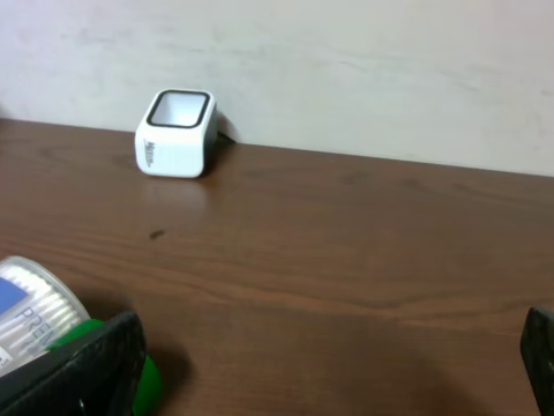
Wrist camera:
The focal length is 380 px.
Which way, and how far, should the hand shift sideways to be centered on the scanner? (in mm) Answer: Left: 195 mm
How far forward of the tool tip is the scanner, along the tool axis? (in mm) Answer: ~401 mm
